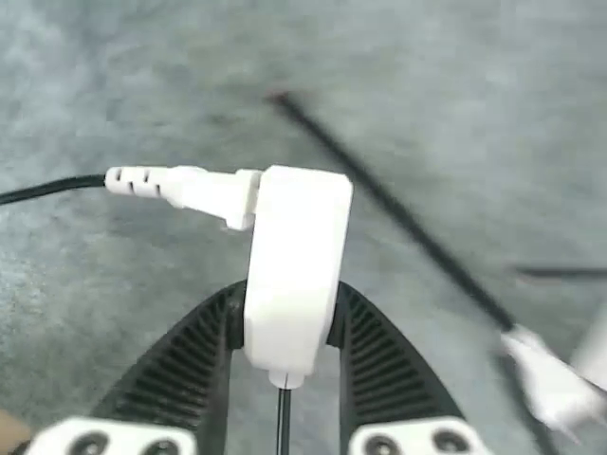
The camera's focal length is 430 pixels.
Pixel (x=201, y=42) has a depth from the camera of 154 mm.
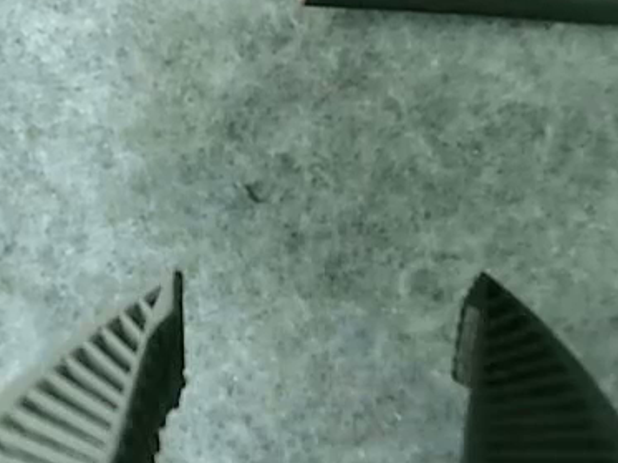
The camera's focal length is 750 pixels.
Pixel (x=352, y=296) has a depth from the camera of 139 mm.
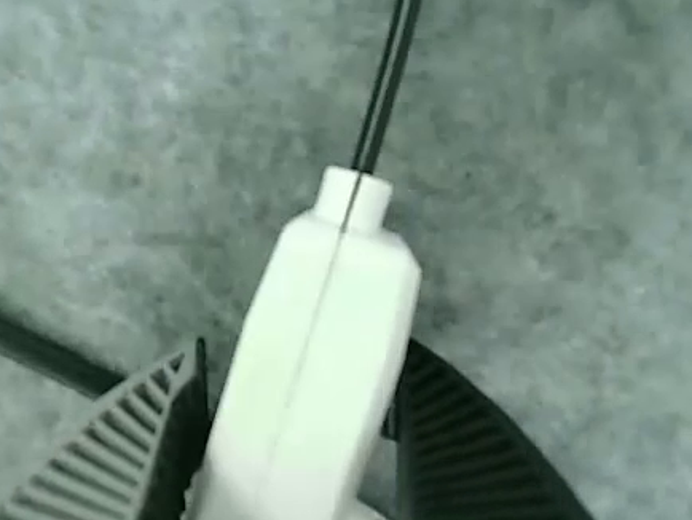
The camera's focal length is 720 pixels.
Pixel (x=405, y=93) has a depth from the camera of 115 mm.
